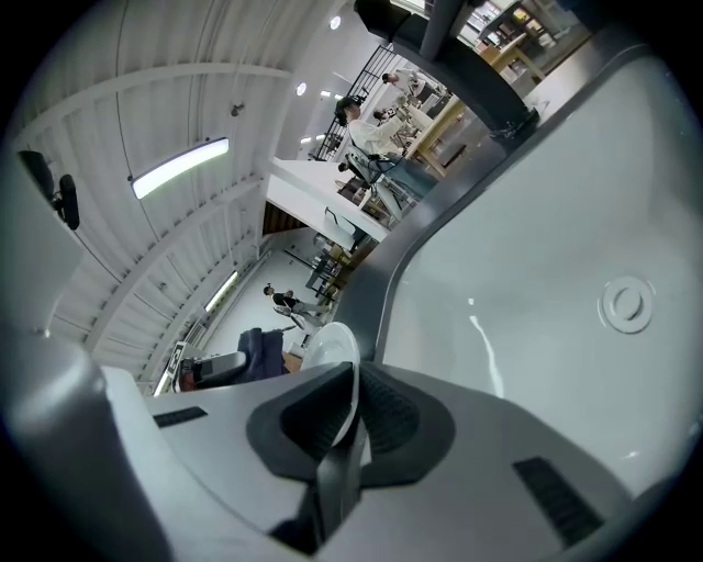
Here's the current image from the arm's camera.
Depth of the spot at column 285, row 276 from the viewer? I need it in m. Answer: 4.88 m
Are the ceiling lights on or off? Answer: The ceiling lights are on.
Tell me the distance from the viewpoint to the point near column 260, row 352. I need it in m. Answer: 0.19 m
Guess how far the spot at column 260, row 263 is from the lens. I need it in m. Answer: 4.65 m
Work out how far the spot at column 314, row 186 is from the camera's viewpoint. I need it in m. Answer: 2.83 m
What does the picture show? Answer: A tilted fisheye view from a gripper shows a white plate beside a white sink, with people seated in a large workshop-like room behind.
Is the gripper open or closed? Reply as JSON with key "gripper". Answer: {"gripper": "closed"}
